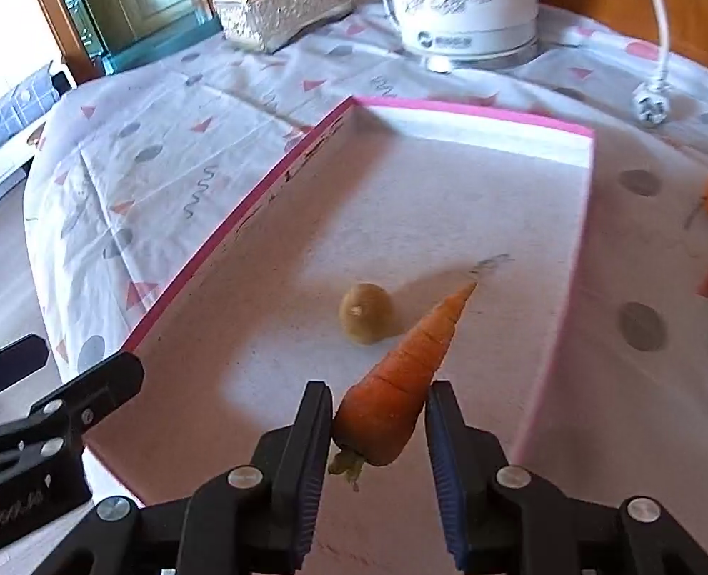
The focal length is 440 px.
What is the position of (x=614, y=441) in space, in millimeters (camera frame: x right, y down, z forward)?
(110, 67, 156)

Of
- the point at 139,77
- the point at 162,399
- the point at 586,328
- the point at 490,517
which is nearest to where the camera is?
the point at 490,517

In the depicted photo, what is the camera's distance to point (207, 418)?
202 mm

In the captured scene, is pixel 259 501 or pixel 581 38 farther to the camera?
pixel 581 38

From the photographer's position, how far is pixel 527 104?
0.305m

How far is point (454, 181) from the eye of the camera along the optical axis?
0.890 ft

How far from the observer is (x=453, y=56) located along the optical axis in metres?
0.374

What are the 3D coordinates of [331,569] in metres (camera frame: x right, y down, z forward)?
(-0.010, 0.112, 0.148)

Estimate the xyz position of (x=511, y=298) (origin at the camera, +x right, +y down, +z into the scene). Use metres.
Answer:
(0.078, 0.006, 0.209)

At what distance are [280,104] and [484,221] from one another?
0.263m

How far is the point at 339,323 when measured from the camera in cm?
22.1

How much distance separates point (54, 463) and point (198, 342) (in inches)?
5.56

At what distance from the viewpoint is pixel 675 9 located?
0.901 ft

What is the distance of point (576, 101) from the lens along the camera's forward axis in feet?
0.934

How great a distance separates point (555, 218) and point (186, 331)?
22.2 cm

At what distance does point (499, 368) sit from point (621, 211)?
0.136 m

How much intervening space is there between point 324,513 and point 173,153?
1.185 feet

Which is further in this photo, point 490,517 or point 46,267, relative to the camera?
point 46,267

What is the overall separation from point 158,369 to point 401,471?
0.142m

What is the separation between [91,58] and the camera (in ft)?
6.217

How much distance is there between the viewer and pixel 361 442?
111 mm

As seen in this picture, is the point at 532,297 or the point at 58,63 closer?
the point at 532,297

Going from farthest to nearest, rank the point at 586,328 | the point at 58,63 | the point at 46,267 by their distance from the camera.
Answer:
the point at 58,63, the point at 46,267, the point at 586,328
